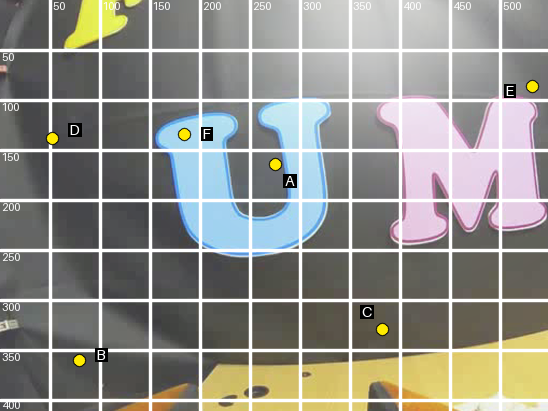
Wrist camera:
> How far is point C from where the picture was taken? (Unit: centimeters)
Point C sits about 65.2 cm away.
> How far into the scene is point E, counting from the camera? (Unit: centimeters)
I'd estimate 53.5 cm.
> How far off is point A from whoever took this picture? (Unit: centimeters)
Around 62.5 cm.
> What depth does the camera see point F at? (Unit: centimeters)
63.8 cm from the camera.
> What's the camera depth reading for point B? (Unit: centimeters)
Depth: 64.3 cm.
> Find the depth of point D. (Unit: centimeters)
67.7 cm or so.
